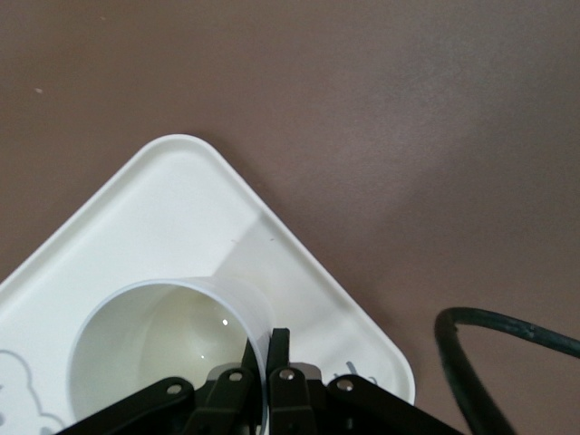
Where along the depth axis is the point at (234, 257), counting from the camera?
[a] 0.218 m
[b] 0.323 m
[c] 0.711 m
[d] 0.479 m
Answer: a
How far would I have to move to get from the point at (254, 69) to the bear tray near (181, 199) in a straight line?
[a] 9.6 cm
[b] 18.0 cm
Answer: a
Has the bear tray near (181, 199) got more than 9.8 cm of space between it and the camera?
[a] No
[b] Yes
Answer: b
